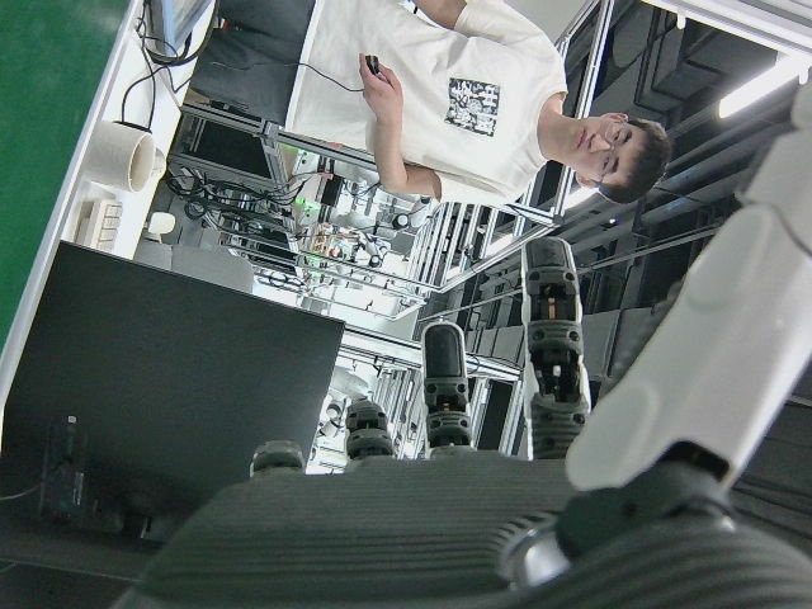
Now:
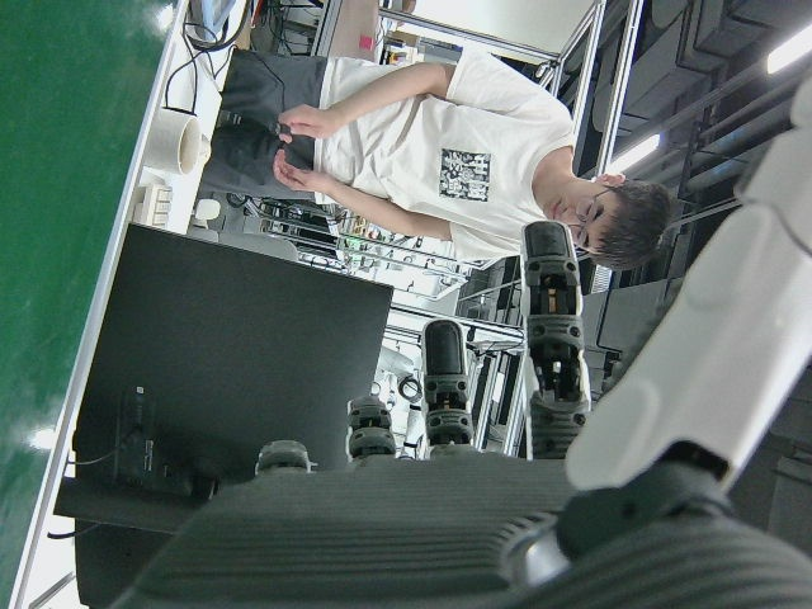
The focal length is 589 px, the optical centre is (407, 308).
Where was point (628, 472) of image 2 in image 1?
on the gripper
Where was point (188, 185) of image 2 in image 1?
[139, 203]
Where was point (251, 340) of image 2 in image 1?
[194, 370]
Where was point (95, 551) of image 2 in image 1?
[13, 591]
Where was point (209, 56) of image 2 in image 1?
[170, 71]
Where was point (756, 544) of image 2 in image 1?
on the gripper
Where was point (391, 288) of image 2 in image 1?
[342, 320]
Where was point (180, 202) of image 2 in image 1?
[130, 218]
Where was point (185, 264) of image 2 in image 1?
[127, 288]
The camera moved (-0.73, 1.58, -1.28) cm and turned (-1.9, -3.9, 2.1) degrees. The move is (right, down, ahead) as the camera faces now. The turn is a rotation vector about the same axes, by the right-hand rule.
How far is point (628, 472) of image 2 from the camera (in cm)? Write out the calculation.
Same point in image 1: it moves with the camera, so can't triangulate
Depth by eye ≈ 8.2 cm
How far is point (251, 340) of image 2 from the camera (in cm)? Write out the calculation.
Same point in image 1: (194, 370)
Lens distortion: small
Corrected for the turn = (194, 370) rotated by (1.9, 3.9, -2.1) degrees = (241, 356)
Shift in y = 356 - 340 = 16 px
Pixels from centre = 356 - 308 = 48 px
Depth = (focal length · move down - pixels from centre · move ahead) / shift = (589 · 1.58 - 48 · (-1.28)) / 16 = (930.62 - (-61.44)) / 16 = 992.06 / 16 = 62.0 cm
